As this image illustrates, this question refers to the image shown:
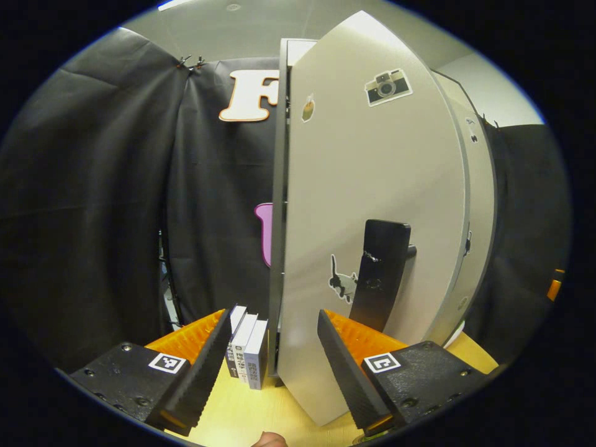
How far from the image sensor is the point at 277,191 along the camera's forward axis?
0.31 metres

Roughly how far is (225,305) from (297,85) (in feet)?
2.84

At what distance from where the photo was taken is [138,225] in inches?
17.53

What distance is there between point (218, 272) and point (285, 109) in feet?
2.19

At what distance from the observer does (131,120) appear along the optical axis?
334 mm

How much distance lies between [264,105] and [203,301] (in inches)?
35.35

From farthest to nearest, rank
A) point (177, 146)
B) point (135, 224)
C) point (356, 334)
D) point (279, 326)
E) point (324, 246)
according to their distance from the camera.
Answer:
point (177, 146)
point (135, 224)
point (279, 326)
point (324, 246)
point (356, 334)

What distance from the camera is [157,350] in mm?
62

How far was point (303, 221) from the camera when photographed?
0.865 feet

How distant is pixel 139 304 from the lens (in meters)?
0.43

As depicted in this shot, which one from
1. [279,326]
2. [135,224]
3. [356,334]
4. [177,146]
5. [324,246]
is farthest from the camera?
[177,146]

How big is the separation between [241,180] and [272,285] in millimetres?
475

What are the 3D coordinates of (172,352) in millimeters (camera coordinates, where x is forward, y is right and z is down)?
(65, -61, 76)

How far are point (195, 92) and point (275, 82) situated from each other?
1.120ft

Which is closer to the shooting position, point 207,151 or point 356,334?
point 356,334

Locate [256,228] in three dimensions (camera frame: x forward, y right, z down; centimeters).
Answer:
(70.3, -15.1, 2.2)

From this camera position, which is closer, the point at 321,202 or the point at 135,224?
the point at 321,202

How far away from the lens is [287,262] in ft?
1.02

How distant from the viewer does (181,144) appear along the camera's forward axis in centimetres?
57.9

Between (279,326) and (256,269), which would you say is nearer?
(279,326)

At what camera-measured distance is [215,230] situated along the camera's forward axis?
677 mm

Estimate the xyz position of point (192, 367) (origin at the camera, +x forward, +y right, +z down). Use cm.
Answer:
(5.7, -4.5, 7.5)

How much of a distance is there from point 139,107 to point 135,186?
291mm
